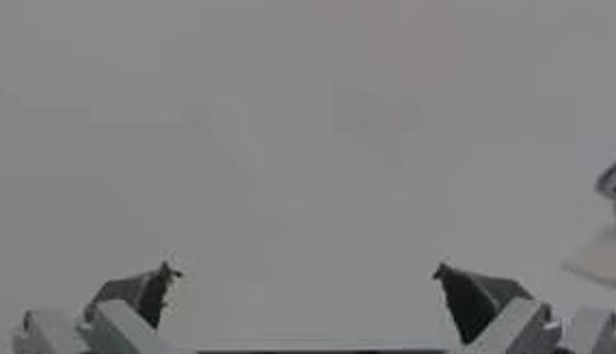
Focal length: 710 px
Would you say the point at (145, 165) lies more than 100 cm from where the camera is?
1: Yes
2: No

2

Along the viewing direction, how far away is the point at (176, 227)?
1: 70.7 cm
2: 104.2 cm

1

Find the distance between the point at (342, 126) and the camera.
1: 301.6 cm
2: 146.9 cm
3: 71.5 cm

3

Next, the distance between the point at (145, 165) and the point at (182, 65).
1: 10.5 cm
2: 17.0 cm
3: 6.5 cm
4: 4.0 cm

1

Give the depth of the point at (5, 199) relative to the camera.
1: 69.6 cm
2: 35.8 cm

1

Please tell me the depth of the point at (355, 55) as seen from the camera.
1: 217.3 cm
2: 124.4 cm
3: 71.2 cm

3

